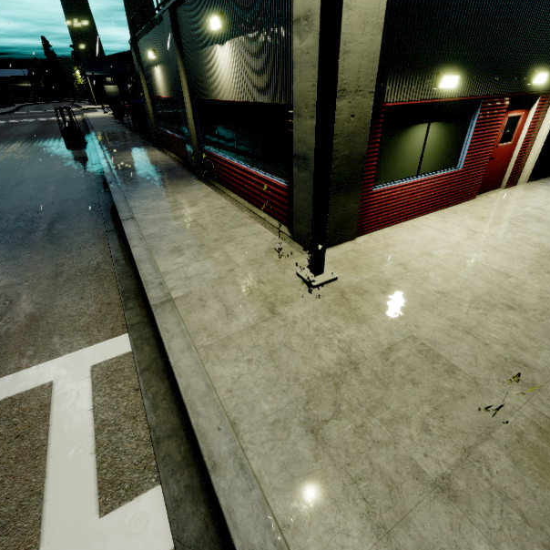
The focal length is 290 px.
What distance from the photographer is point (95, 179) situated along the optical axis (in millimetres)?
11656

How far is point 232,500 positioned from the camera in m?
2.34

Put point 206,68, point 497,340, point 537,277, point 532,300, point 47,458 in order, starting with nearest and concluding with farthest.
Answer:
point 47,458, point 497,340, point 532,300, point 537,277, point 206,68

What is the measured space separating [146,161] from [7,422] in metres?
12.5

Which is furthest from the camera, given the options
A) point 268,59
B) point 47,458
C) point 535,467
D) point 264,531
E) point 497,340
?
point 268,59

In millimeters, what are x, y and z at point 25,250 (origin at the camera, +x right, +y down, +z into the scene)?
(-5726, -556, 6761)

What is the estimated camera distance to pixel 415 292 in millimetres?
4543

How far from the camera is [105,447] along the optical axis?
3.01 meters

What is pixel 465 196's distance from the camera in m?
7.96

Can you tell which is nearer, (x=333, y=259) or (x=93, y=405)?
(x=93, y=405)

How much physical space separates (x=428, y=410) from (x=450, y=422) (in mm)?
200

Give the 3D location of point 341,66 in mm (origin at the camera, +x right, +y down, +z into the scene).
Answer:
(979, -3032, 4208)

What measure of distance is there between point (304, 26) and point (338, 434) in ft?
17.9

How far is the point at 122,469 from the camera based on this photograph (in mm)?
2830

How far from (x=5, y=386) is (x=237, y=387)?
2.96 metres

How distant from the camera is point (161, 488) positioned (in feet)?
8.66

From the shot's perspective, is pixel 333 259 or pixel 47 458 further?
pixel 333 259

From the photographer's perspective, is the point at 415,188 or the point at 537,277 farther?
the point at 415,188

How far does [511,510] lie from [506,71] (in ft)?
27.2

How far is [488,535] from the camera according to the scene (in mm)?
2121

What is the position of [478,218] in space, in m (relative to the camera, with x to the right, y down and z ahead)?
(4.85, -1.35, 6.87)

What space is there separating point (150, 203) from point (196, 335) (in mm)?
5931

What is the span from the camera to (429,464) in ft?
8.27
